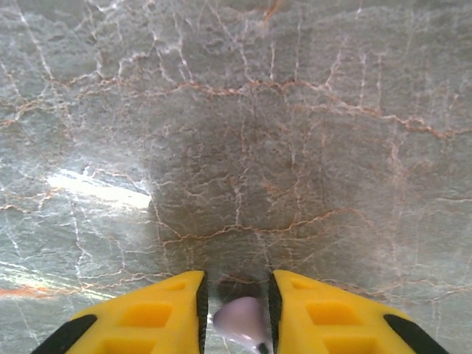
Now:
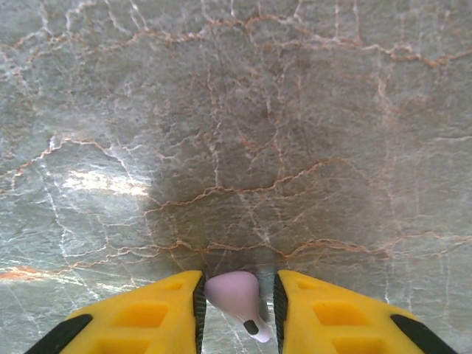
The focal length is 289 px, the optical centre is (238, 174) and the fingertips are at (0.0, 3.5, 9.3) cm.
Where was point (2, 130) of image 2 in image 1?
[40, 156]
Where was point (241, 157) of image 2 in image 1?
[262, 200]
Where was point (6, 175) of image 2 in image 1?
[35, 197]
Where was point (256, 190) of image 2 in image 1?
[272, 231]
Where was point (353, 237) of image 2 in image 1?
[356, 280]
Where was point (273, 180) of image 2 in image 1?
[289, 223]
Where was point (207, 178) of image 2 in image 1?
[228, 216]
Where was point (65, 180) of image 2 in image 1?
[92, 206]
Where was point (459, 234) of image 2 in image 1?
[451, 283]
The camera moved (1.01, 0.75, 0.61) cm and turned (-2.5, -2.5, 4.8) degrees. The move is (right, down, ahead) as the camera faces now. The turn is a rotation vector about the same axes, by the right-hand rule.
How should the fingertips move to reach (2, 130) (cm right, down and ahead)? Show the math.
Same point in image 1: (40, 156)
Lens distortion: small
Corrected for the turn = (40, 156) rotated by (2.5, 2.5, -4.8) degrees = (56, 160)
Shift in x = 56 - 2 = 54 px
Pixels from centre = 56 - 238 = -182 px
Depth = (focal length · move right - pixels from centre · move ahead) / shift = (289 · 1.01 - (-182) · 0.61) / 54 = (291.89 - (-111.02)) / 54 = 402.91 / 54 = 7.5 cm
Right of the camera = (x - centre x) · depth / focal length = (2 - 238) · 7.5 / 289 = -6.1 cm
Down from the camera = (y - centre y) · depth / focal length = (130 - 174) · 7.5 / 289 = -1.1 cm
Offset = (right, down, depth) - fingertips = (-6.1, -1.1, 7.5) - (0.0, 3.5, 9.3) = (-6.1, -4.6, -1.8) cm
Between the fingers? no
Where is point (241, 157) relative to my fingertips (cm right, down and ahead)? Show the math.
Same point in image 1: (262, 200)
Lens distortion: small
Corrected for the turn = (262, 200) rotated by (2.5, 2.5, -4.8) degrees = (276, 185)
Shift in x = 276 - 241 = 35 px
Pixels from centre = 276 - 238 = 38 px
Depth = (focal length · move right - pixels from centre · move ahead) / shift = (289 · 1.01 - 38 · 0.61) / 35 = (291.89 - 23.18) / 35 = 268.71 / 35 = 7.7 cm
Right of the camera = (x - centre x) · depth / focal length = (241 - 238) · 7.7 / 289 = 0.1 cm
Down from the camera = (y - centre y) · depth / focal length = (157 - 174) · 7.7 / 289 = -0.5 cm
Offset = (right, down, depth) - fingertips = (0.1, -0.5, 7.7) - (0.0, 3.5, 9.3) = (0.1, -4.0, -1.6) cm
Between the fingers? no
